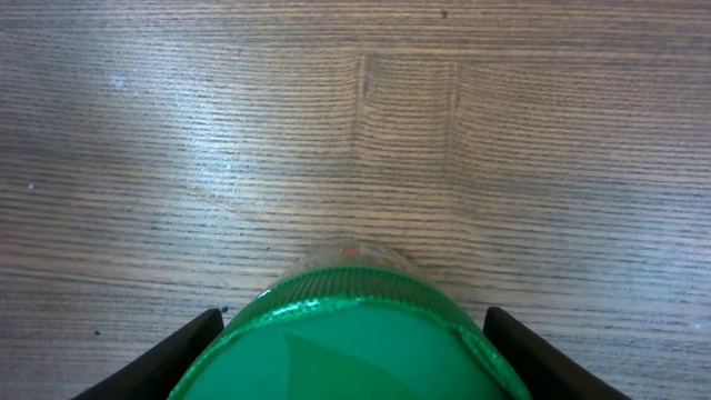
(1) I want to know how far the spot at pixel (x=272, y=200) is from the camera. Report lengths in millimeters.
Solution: approx. 144 millimetres
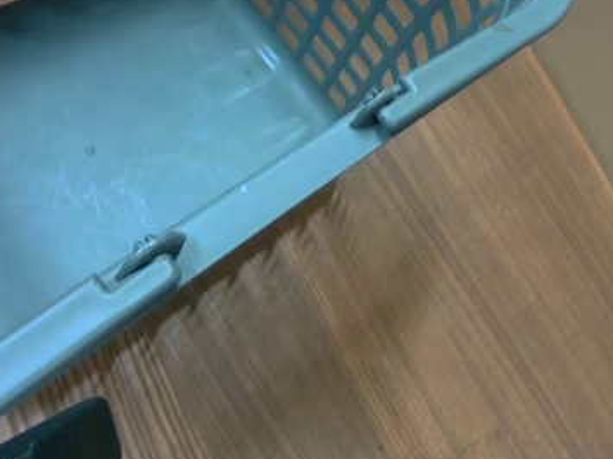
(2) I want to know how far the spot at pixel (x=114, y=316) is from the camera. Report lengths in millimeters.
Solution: approx. 167 millimetres
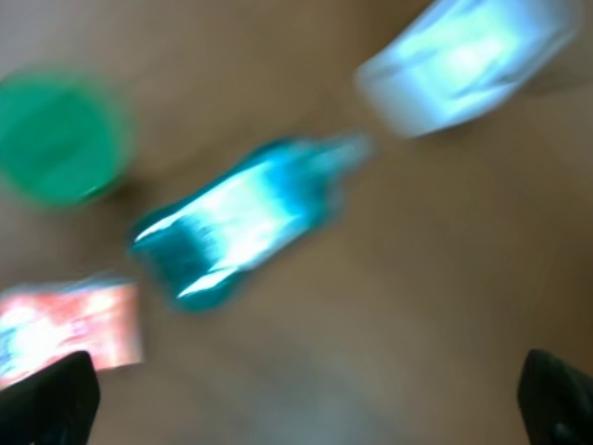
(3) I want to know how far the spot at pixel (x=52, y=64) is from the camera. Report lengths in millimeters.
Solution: approx. 287 millimetres
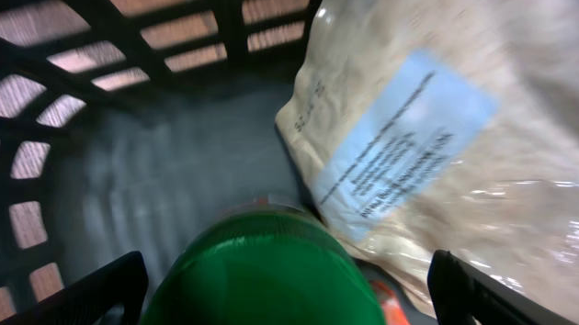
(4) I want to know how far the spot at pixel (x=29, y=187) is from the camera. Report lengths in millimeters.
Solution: approx. 124 millimetres
